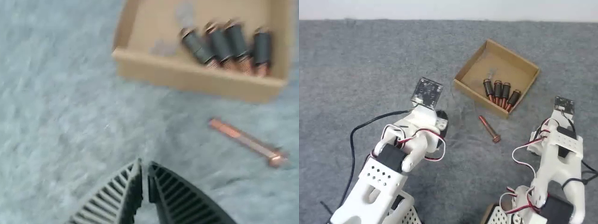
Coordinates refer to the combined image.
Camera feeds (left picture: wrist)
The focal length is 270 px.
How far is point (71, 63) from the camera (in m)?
0.25
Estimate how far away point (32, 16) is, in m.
0.25
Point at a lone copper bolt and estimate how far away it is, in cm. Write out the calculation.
Location: (246, 142)
Endpoints: (217, 119), (284, 163)
Size in the image = sqrt((284 - 217)^2 + (163 - 119)^2) = 80 px
True size ≈ 6.5 cm
Distance from the camera = focal length * true size / size in the image = 270 * 6.5 / 80 = 21.9 cm
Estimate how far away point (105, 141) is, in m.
0.23
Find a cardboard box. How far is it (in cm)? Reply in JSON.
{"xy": [162, 75], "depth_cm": 22.9}
